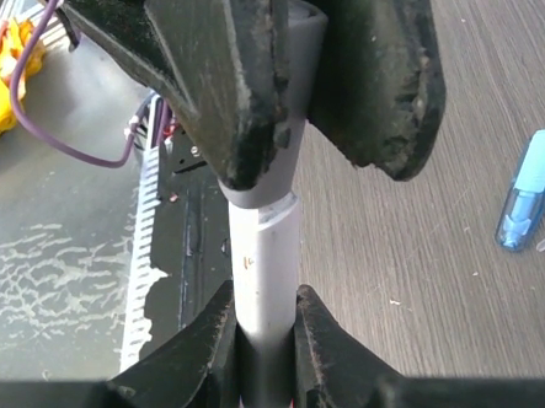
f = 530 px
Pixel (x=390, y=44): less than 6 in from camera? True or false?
True

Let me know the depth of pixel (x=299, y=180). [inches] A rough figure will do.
Maybe 19 in.

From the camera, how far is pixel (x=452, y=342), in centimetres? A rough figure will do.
34 cm from the camera.

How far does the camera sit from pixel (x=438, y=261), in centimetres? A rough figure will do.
37 cm from the camera.

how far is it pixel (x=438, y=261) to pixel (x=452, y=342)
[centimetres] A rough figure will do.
6 cm or so.

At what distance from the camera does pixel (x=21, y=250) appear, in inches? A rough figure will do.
Close to 25 in.

